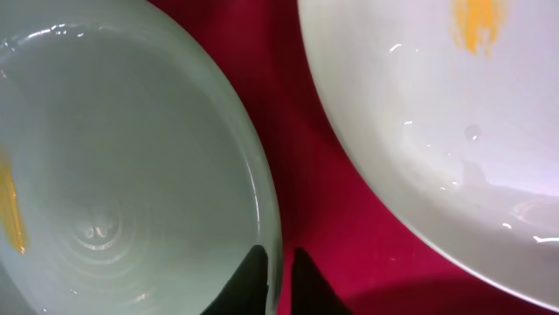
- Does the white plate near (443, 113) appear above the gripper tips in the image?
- yes
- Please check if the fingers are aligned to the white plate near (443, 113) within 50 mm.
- no
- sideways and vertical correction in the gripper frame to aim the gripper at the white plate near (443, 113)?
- right 5.3 cm, up 4.7 cm
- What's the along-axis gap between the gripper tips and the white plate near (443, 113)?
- 1.5 cm
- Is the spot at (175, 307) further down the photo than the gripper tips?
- yes
